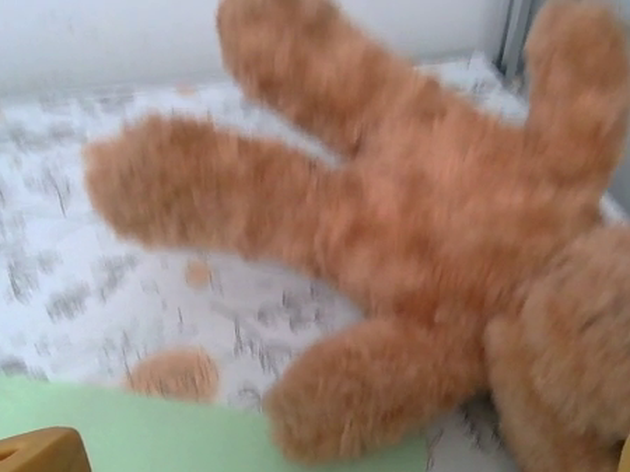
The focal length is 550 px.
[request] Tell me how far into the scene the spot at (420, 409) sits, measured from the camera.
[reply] 0.200 m.
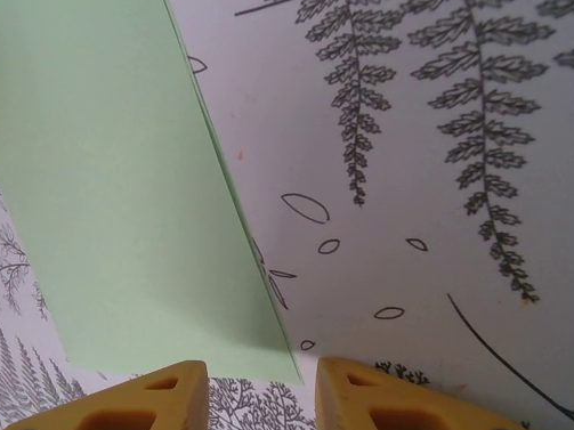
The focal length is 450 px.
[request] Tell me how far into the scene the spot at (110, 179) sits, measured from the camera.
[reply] 0.109 m.
